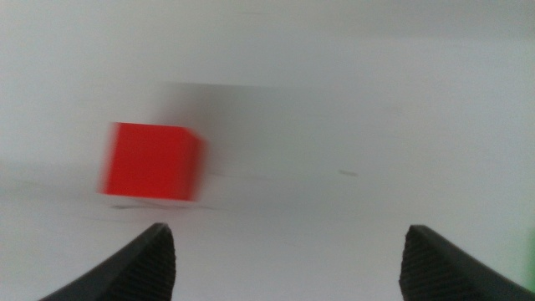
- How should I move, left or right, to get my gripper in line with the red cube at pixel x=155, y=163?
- Left.
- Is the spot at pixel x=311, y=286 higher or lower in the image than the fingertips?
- Lower.
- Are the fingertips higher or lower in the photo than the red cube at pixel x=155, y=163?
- Lower.
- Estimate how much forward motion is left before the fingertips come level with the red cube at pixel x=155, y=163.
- About 121 mm.
